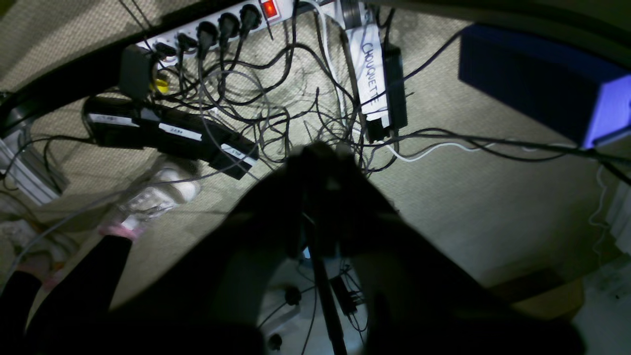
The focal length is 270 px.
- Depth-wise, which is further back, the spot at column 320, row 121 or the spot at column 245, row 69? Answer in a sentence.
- In terms of distance to the camera, between the spot at column 320, row 121 and the spot at column 245, row 69 the larger belongs to the spot at column 320, row 121.
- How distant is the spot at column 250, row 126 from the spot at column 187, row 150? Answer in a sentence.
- The estimated distance from the spot at column 250, row 126 to the spot at column 187, row 150 is 15.1 cm.
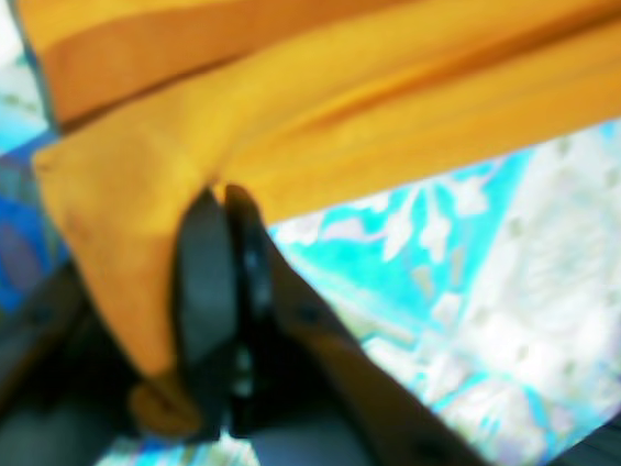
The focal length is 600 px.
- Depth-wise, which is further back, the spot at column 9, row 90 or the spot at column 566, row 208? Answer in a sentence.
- In terms of distance to the camera, between the spot at column 9, row 90 and the spot at column 566, row 208 the larger belongs to the spot at column 566, row 208.
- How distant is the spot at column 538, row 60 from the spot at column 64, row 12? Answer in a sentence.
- The estimated distance from the spot at column 538, row 60 to the spot at column 64, row 12 is 13.4 cm.
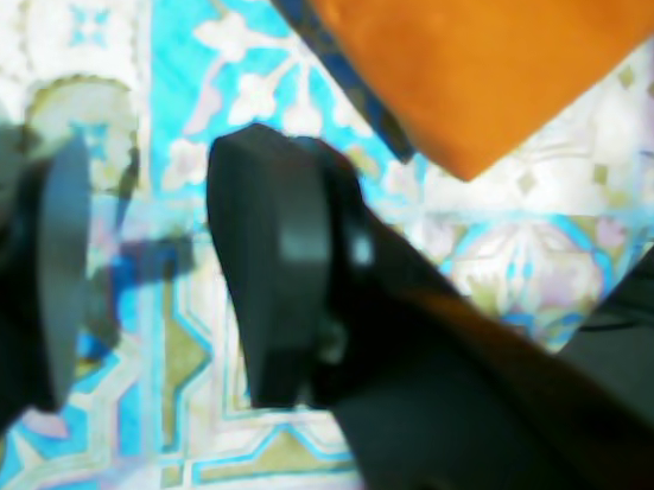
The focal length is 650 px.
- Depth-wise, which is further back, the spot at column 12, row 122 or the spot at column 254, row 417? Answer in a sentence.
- In terms of distance to the camera, between the spot at column 12, row 122 and the spot at column 254, row 417 the larger belongs to the spot at column 254, row 417.
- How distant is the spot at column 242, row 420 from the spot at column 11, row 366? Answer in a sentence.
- The estimated distance from the spot at column 242, row 420 to the spot at column 11, row 366 is 11.5 cm.
